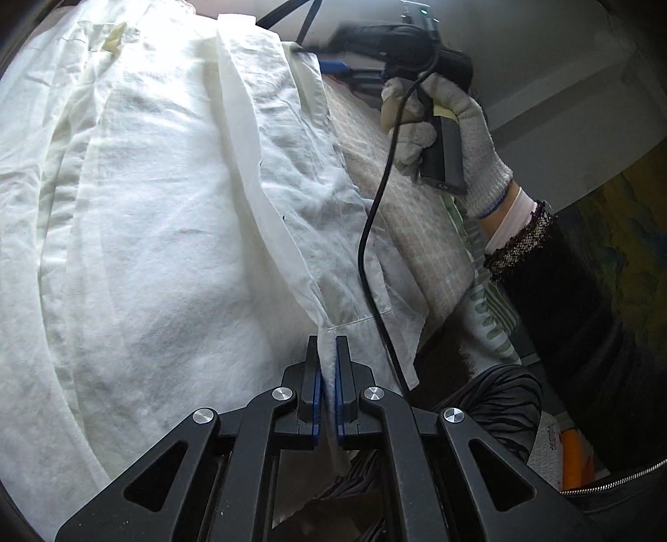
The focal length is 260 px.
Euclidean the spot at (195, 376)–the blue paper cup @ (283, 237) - not in the image
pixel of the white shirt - (166, 209)
